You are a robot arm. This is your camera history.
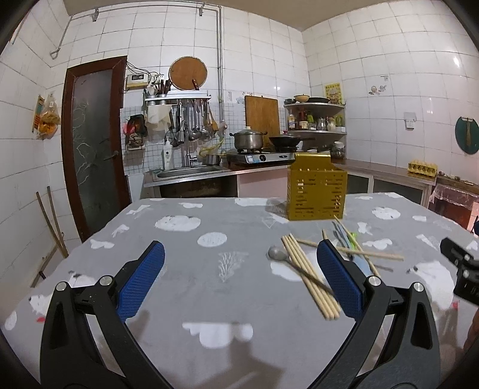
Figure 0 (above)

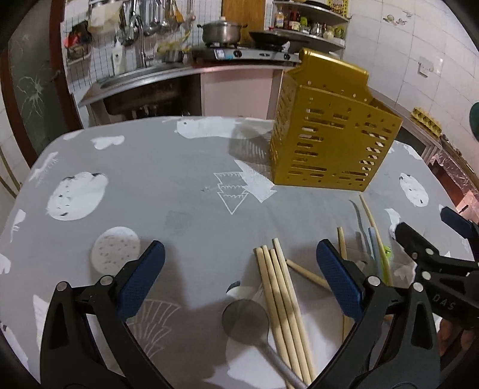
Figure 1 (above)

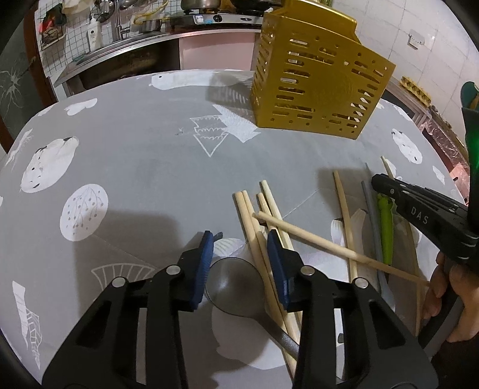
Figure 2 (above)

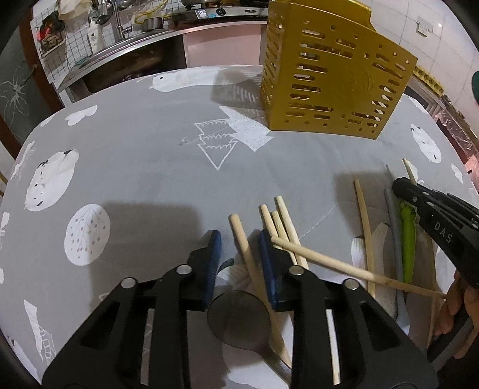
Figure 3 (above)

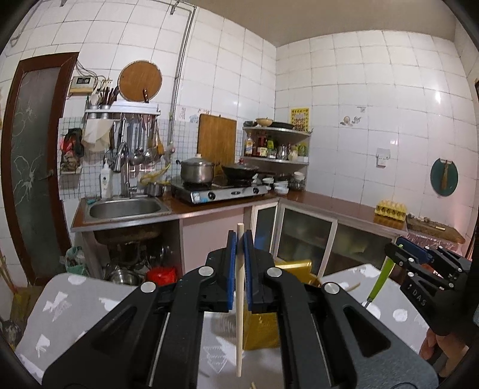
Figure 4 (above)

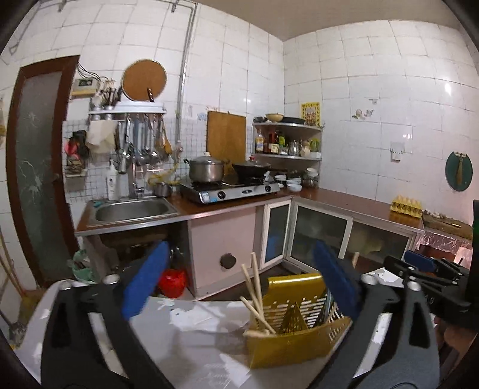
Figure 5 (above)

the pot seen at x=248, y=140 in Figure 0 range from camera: 145.2 cm
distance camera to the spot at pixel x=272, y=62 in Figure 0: 181.4 cm
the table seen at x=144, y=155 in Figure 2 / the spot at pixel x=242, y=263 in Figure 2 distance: 13.1 cm
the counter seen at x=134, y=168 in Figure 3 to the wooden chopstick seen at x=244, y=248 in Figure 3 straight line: 11.8 cm
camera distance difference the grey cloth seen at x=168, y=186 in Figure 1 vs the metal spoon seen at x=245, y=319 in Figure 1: 8.8 cm
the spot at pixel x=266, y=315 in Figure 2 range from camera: 9.9 cm
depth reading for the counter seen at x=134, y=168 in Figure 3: 14.9 cm
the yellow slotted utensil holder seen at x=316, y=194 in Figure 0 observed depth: 43.2 cm
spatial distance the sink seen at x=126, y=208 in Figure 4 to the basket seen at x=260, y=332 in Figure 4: 101.9 cm
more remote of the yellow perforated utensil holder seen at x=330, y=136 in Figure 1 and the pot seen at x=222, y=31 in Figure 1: the pot
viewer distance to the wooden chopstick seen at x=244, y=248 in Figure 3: 11.8 cm
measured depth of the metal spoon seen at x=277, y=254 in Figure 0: 30.4 cm
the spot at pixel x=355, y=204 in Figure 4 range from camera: 153.2 cm
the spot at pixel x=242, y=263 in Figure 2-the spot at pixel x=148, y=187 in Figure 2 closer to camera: the spot at pixel x=242, y=263 in Figure 2
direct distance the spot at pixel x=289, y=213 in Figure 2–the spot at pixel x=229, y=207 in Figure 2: 4.8 cm
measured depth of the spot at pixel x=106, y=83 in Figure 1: 67.9 cm
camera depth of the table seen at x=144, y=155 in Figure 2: 15.8 cm
